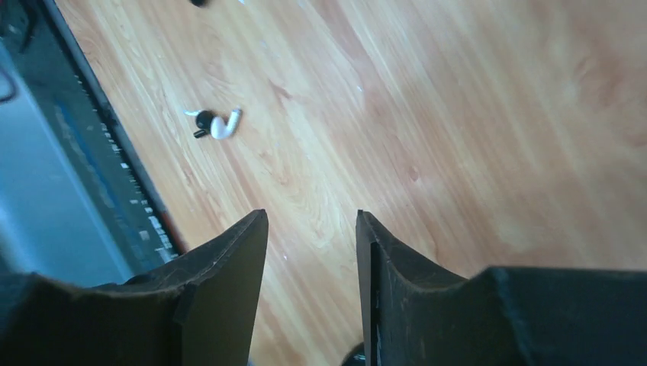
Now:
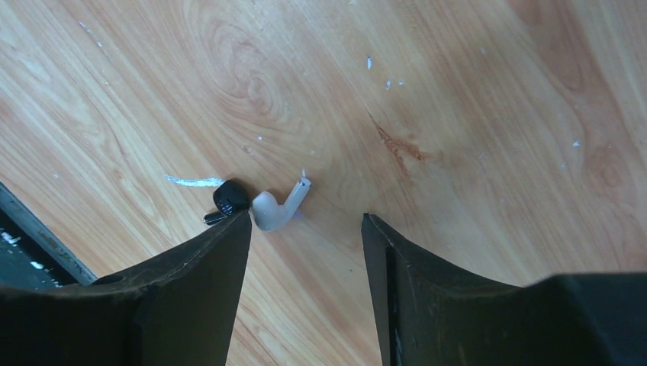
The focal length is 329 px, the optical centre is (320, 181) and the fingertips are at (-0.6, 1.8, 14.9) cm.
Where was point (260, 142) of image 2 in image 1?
[219, 89]
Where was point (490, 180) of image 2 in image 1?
[322, 112]
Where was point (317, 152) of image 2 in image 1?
[243, 94]
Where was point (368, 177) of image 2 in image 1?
[266, 110]
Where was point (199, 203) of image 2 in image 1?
[194, 126]
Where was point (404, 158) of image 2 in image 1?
[281, 98]
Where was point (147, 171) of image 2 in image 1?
[173, 107]
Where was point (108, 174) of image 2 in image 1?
[157, 108]
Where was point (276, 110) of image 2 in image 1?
[225, 70]
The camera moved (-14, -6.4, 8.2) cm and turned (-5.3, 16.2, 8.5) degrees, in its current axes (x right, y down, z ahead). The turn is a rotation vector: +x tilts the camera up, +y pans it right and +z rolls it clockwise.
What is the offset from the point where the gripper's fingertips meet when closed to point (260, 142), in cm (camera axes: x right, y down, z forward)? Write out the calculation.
In image 1: (219, 89)
Lens distortion: small
Corrected for the turn = (219, 89) rotated by (5.3, -16.2, -8.5) degrees = (80, 65)
Disparity in x = 80 − 260 = -180 px
Pixels from centre = 80 − 320 = -240 px
Depth = (focal length × move right − pixels from centre × move ahead) ÷ disparity = (329 × (-14) − (-240) × 8.2) ÷ (-180) = (-4606 − (-1968)) ÷ (-180) = -2638 ÷ (-180) = 14.7 cm
Right of the camera = (x − centre x) × depth ÷ focal length = (260 − 320) × 14.7 ÷ 329 = -2.7 cm
Down from the camera = (y − centre y) × depth ÷ focal length = (142 − 181) × 14.7 ÷ 329 = -1.7 cm
From the fingertips = (right, down, depth) − fingertips = (-2.7, -1.7, 14.7) − (-0.6, 1.8, 14.9) = (-2.1, -3.5, -0.2) cm
Would closing now pinch that exact spot? no
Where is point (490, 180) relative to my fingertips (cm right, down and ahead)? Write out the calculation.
In image 1: (322, 112)
Lens distortion: small
Corrected for the turn = (322, 112) rotated by (5.3, -16.2, -8.5) degrees = (212, 83)
Disparity in x = 212 − 490 = -278 px
Pixels from centre = 212 − 320 = -108 px
Depth = (focal length × move right − pixels from centre × move ahead) ÷ disparity = (329 × (-14) − (-108) × 8.2) ÷ (-278) = (-4606 − (-885.6)) ÷ (-278) = -3720.4 ÷ (-278) = 13.4 cm
Right of the camera = (x − centre x) × depth ÷ focal length = (490 − 320) × 13.4 ÷ 329 = 6.9 cm
Down from the camera = (y − centre y) × depth ÷ focal length = (180 − 181) × 13.4 ÷ 329 = 0.0 cm
From the fingertips = (right, down, depth) − fingertips = (6.9, 0.0, 13.4) − (-0.6, 1.8, 14.9) = (7.5, -1.8, -1.5) cm
Would closing now pinch that exact spot? no
